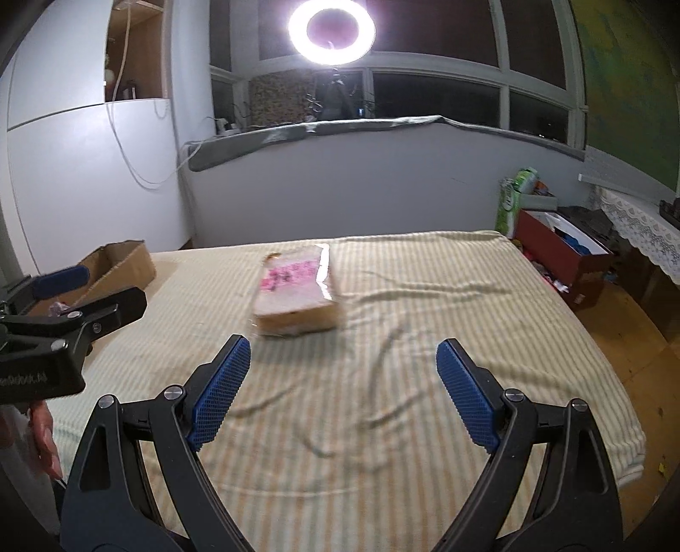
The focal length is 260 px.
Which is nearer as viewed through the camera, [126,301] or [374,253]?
[126,301]

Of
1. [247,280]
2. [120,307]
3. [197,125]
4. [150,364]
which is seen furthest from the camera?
[197,125]

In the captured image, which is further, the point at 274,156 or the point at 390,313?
the point at 274,156

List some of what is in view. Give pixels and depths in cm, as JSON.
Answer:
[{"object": "wrapped snack pack", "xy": [295, 295], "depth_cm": 23.6}, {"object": "striped cover", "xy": [425, 339], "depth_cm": 21.8}, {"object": "striped cream bedspread", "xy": [425, 305], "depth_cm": 25.7}]

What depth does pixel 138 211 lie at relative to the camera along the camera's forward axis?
549 mm

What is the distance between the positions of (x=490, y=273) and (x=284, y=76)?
1401 mm

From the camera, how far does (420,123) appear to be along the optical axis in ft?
2.137

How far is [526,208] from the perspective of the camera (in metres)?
0.658

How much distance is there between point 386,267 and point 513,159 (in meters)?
0.721

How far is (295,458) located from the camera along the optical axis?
0.442 ft

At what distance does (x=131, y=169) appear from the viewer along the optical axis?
1.621 ft

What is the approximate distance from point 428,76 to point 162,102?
1.325 metres

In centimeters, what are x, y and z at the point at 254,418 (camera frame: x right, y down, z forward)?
(-6.3, 10.9, 16.2)

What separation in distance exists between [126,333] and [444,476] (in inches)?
14.01

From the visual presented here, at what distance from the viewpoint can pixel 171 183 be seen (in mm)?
688

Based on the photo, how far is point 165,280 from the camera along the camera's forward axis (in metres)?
0.336

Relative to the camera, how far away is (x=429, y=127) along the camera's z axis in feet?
2.148

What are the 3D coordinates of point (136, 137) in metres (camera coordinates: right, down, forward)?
(-0.561, -0.360, 0.488)
